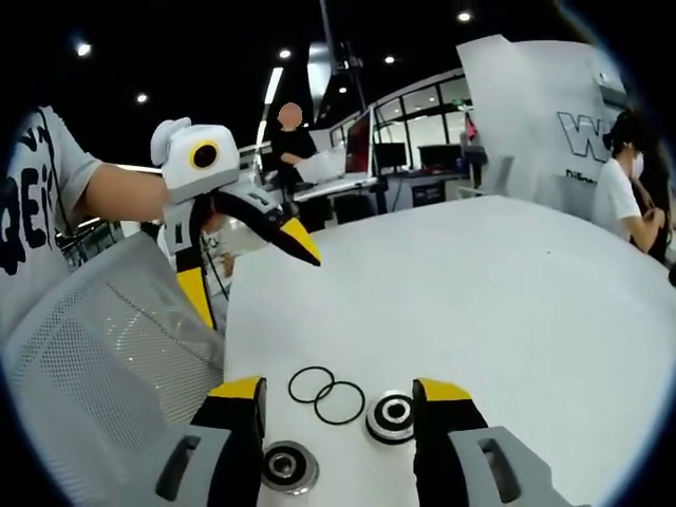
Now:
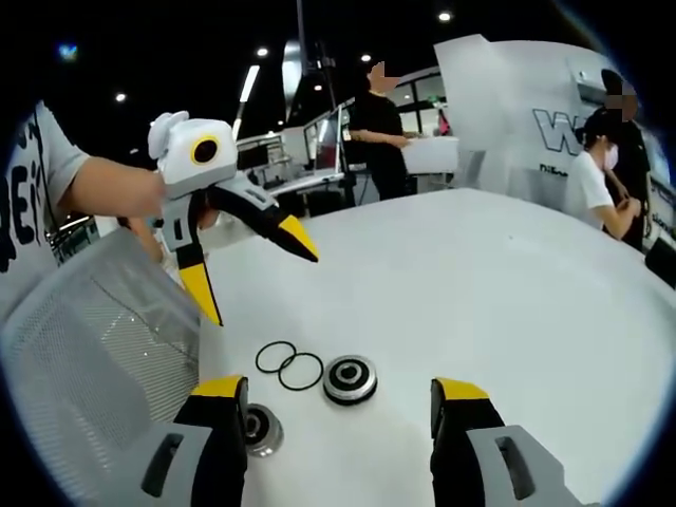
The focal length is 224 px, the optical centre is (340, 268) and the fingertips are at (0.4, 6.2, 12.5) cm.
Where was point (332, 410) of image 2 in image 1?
[375, 449]
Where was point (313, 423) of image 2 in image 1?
[352, 461]
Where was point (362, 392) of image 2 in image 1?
[409, 432]
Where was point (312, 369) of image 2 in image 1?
[352, 401]
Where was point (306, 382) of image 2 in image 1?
[346, 416]
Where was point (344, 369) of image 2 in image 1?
[391, 406]
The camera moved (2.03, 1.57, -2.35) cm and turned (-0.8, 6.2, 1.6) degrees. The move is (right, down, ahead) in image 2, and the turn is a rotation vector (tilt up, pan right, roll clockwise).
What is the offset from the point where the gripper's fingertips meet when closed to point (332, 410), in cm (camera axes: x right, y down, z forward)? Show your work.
Same point in image 1: (375, 449)
Lens distortion: too large to triangulate
Depth by eye ~ 14.6 cm
Right of the camera ~ -0.6 cm
Down from the camera ~ 10.8 cm
Offset = (right, down, depth) - fingertips = (-0.6, 10.8, 14.6) - (0.4, 6.2, 12.5) = (-1.0, 4.6, 2.1) cm
Between the fingers? no
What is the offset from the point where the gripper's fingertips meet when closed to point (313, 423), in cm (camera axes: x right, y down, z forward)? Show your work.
Same point in image 1: (352, 461)
Lens distortion: too large to triangulate
Depth by eye ~ 13.7 cm
Right of the camera ~ -2.0 cm
Down from the camera ~ 11.5 cm
Offset = (right, down, depth) - fingertips = (-2.0, 11.5, 13.7) - (0.4, 6.2, 12.5) = (-2.4, 5.3, 1.2) cm
Between the fingers? no
